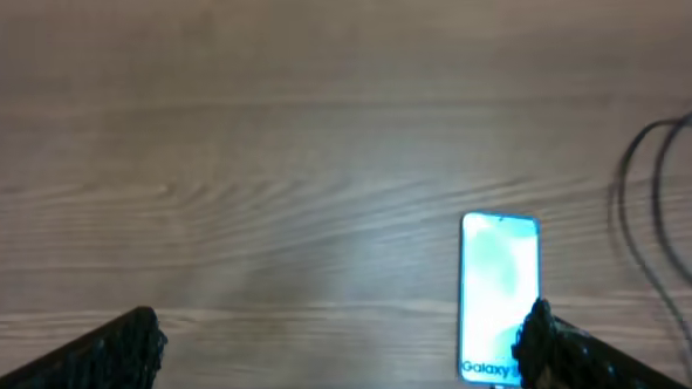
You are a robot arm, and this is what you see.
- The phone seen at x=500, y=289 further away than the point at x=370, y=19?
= No
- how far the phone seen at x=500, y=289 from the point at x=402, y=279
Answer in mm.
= 94
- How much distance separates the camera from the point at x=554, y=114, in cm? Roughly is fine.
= 42
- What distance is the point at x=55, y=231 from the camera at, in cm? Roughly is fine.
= 37
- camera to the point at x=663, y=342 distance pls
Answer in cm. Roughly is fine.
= 36
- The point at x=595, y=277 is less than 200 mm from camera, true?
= No
